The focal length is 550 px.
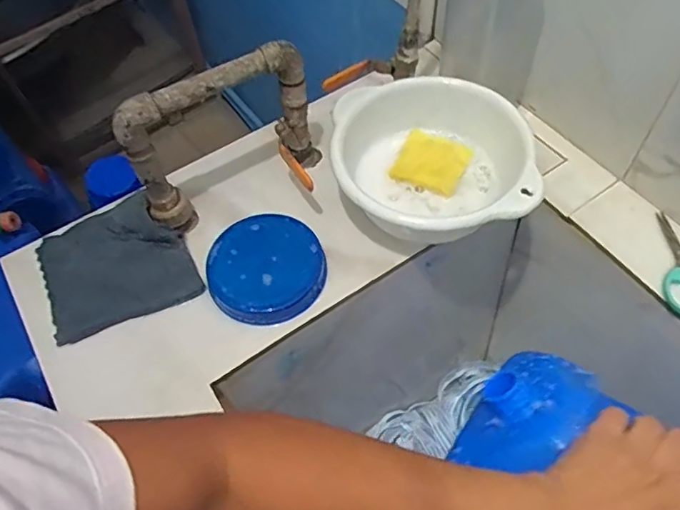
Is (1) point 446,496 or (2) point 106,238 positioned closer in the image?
(1) point 446,496

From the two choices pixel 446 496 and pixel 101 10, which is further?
pixel 101 10

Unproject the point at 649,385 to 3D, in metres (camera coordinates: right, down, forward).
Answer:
(0.335, 0.141, 0.599)

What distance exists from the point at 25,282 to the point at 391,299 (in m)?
0.406

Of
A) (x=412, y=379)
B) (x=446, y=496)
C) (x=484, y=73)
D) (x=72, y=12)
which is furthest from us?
(x=72, y=12)

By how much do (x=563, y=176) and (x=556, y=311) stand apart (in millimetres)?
167

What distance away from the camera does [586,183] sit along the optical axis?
637 mm

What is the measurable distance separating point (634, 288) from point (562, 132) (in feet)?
0.675

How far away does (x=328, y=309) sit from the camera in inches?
22.64

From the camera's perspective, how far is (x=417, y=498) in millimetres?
341

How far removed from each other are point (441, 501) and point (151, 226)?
1.384 ft

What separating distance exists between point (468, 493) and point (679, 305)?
328 mm

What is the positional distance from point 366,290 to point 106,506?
371mm

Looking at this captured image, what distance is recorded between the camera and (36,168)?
1404 mm

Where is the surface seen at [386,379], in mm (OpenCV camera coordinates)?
(63, 171, 759)

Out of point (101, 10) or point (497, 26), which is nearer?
point (497, 26)

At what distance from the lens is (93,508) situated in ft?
0.822

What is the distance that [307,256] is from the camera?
57.7 cm

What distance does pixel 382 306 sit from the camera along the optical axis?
0.629 metres

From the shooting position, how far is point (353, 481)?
1.102ft

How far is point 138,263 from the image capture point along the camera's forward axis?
0.605m

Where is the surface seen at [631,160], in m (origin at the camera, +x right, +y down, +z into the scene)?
(0.319, -0.104, 0.608)

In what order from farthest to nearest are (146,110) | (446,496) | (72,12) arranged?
1. (72,12)
2. (146,110)
3. (446,496)
